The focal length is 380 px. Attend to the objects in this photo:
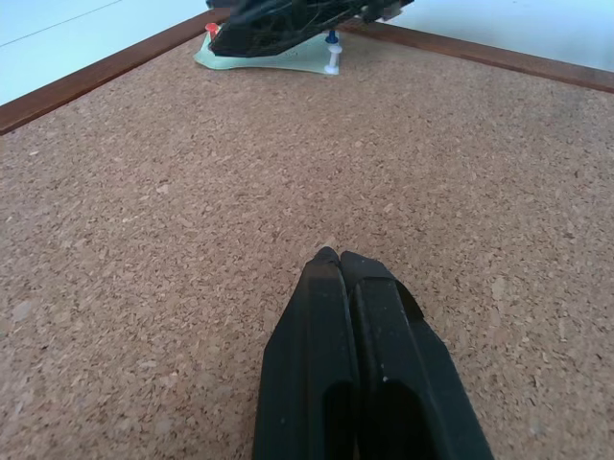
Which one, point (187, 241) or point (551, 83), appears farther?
point (551, 83)

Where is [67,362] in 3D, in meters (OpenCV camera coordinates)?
(-0.059, 0.032, 0.091)

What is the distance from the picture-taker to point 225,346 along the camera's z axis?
3.75 inches

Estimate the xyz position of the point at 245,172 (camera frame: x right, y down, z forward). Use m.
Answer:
(-0.023, -0.022, 0.139)

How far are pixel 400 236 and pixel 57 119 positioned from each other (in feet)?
0.50

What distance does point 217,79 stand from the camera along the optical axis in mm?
185

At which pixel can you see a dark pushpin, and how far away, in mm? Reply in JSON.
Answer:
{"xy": [331, 38], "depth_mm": 199}

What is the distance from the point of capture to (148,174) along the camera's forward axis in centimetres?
13.7

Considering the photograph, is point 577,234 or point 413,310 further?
point 577,234

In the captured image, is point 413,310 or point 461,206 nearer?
point 413,310

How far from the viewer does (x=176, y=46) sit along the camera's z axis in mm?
213

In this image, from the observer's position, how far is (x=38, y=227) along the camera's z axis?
0.12 meters

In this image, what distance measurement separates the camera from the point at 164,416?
0.08m

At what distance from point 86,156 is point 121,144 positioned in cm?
1.3

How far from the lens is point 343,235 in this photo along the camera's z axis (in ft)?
0.40

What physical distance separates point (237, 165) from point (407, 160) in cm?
6.5

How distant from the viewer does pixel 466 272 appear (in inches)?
4.41

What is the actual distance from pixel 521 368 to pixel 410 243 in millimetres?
45
